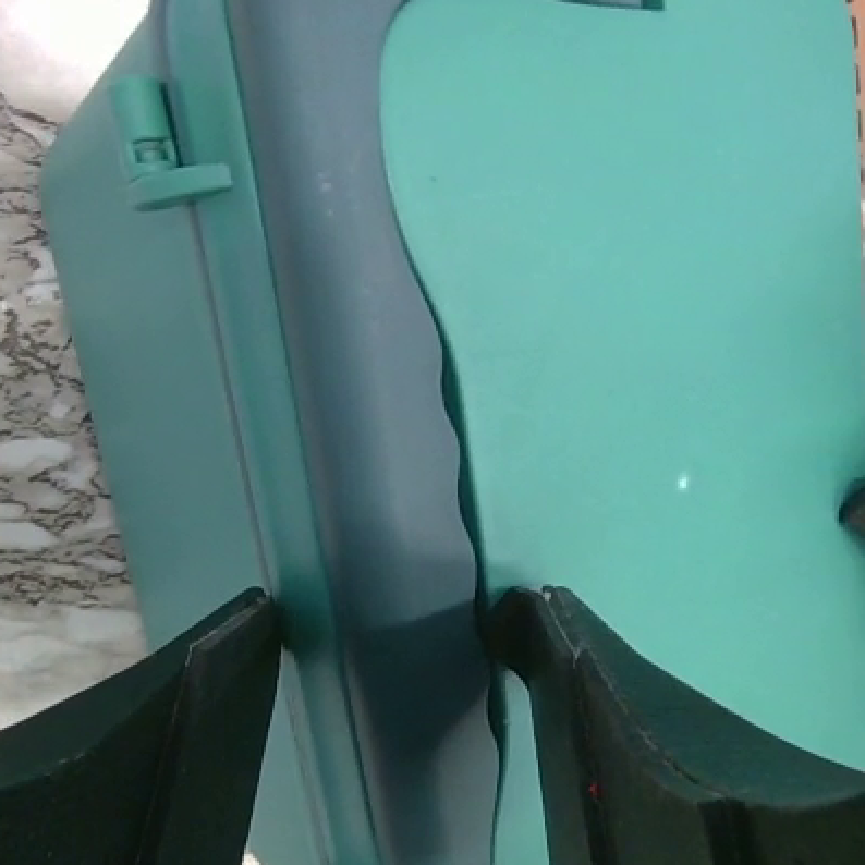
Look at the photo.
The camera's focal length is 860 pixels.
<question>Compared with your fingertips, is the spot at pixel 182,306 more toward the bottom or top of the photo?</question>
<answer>top</answer>
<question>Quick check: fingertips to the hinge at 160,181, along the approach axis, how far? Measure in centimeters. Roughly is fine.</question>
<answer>3cm</answer>
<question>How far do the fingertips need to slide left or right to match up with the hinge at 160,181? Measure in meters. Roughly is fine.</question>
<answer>left: 0.03m</answer>
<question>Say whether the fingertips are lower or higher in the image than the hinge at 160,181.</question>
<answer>lower</answer>
